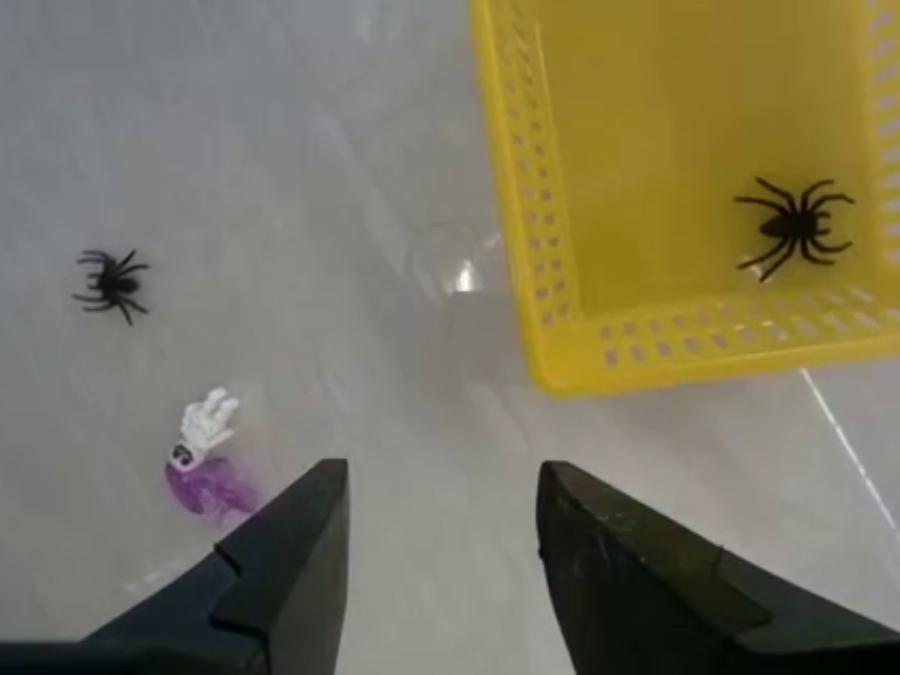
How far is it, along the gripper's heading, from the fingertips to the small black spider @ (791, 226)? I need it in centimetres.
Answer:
approx. 11.3 centimetres
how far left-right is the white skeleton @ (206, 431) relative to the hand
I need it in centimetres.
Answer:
8.2 centimetres left
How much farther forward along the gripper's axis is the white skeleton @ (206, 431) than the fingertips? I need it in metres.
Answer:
approx. 0.144 metres
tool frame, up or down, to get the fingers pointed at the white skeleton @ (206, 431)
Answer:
down
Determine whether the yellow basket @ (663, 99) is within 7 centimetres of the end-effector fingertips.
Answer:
no
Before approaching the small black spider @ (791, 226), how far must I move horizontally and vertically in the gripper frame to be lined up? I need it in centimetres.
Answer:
10.6 centimetres right, then 2.7 centimetres up
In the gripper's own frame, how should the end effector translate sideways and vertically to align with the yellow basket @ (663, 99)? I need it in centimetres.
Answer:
7.0 centimetres right, then 6.2 centimetres up
